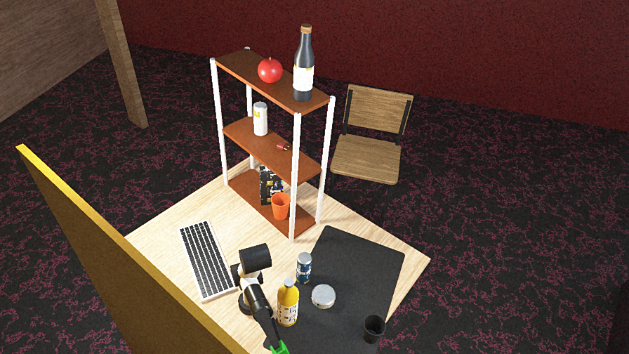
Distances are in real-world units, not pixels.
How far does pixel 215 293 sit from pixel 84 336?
1.19 metres

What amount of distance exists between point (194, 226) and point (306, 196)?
509 millimetres

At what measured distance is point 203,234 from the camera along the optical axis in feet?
5.17

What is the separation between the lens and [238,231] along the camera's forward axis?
1.62 metres

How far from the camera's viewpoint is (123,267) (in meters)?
0.98

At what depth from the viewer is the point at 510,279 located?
2541 millimetres

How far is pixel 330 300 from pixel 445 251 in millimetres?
1533

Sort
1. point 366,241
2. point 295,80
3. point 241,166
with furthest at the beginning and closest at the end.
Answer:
point 241,166
point 366,241
point 295,80

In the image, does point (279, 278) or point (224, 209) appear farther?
point (224, 209)

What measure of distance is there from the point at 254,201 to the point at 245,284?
62.1cm

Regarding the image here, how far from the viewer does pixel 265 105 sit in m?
1.51

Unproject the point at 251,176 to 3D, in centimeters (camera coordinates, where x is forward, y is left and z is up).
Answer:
(184.9, 29.6, 0.2)

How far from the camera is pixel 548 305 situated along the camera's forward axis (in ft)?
7.93

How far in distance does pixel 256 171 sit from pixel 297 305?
0.78 meters

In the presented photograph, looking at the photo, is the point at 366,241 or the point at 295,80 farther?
the point at 366,241

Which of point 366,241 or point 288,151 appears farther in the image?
point 366,241

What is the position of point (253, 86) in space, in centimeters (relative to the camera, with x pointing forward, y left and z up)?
(129.0, 20.0, 29.7)

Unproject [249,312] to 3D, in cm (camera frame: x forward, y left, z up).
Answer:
(133.7, 22.1, -46.1)

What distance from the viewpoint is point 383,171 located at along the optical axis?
252.4 centimetres

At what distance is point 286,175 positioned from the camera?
1.43m

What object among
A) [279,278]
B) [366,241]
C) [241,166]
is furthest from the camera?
[241,166]

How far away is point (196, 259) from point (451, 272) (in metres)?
1.73

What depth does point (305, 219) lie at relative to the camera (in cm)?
167.9
